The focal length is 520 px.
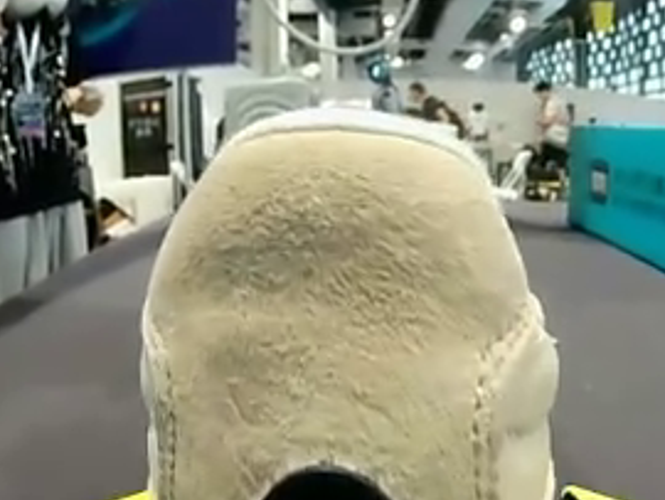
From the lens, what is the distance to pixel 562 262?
18.45 inches

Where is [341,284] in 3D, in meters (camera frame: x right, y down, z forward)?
(0.001, 0.004, 0.058)

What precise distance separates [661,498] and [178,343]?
176 millimetres

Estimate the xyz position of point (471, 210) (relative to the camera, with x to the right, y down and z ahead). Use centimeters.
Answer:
(1.6, -0.5, 6.0)

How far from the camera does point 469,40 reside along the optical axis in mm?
6717

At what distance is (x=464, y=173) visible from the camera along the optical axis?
0.06 m

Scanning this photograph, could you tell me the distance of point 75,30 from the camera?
5.461 feet

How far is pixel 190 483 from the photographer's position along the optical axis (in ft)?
0.19

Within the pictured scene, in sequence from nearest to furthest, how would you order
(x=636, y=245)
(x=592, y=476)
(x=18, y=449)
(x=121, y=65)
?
(x=592, y=476) → (x=18, y=449) → (x=636, y=245) → (x=121, y=65)

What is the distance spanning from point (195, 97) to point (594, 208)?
4.38 meters

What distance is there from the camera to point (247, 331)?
5.9cm

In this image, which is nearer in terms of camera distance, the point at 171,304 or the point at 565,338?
the point at 171,304

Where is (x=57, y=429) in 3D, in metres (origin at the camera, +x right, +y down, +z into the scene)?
(-0.133, 0.081, 0.212)

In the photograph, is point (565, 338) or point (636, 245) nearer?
point (565, 338)

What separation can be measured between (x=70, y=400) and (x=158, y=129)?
487.5cm

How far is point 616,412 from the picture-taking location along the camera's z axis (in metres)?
0.20

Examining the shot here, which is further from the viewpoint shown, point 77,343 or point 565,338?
point 77,343

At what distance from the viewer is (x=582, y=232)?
612 mm

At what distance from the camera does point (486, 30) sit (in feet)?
21.70

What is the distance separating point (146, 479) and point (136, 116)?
498.3 cm

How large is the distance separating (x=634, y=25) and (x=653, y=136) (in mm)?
6904

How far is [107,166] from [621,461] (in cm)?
504.1

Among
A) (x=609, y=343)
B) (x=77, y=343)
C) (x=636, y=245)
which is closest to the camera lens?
(x=609, y=343)
